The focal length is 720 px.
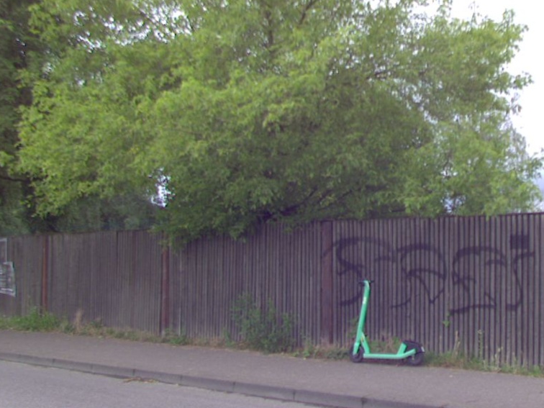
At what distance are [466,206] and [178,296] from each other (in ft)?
21.0

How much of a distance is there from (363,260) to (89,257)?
278 inches

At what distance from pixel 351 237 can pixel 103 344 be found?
5445mm

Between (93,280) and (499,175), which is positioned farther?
(93,280)

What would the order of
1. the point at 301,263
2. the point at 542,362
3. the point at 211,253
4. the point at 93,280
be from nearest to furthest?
the point at 542,362
the point at 301,263
the point at 211,253
the point at 93,280

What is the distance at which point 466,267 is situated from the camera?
9.71 metres

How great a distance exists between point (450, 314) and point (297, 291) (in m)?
2.85

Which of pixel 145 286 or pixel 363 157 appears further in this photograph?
pixel 145 286

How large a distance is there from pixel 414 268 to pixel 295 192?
2.80 meters

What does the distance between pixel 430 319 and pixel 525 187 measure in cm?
237

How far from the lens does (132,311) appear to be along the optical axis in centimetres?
1464

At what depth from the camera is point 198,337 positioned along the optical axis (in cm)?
1321

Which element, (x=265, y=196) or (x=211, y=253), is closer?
(x=265, y=196)

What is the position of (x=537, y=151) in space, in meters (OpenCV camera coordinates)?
(3.83, -0.75, 9.96)

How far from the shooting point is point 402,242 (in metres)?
10.5

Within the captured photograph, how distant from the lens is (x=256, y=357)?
1109 centimetres

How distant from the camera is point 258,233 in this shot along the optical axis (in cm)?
1242

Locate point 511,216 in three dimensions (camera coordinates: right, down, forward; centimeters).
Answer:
(321, 16, 927)

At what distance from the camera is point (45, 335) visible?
50.2ft

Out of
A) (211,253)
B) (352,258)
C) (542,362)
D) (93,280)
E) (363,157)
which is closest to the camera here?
(542,362)

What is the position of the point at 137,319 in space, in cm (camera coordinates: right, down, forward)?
(-260, 222, 1454)

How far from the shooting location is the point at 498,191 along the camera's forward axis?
29.2 ft

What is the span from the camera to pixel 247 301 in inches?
458
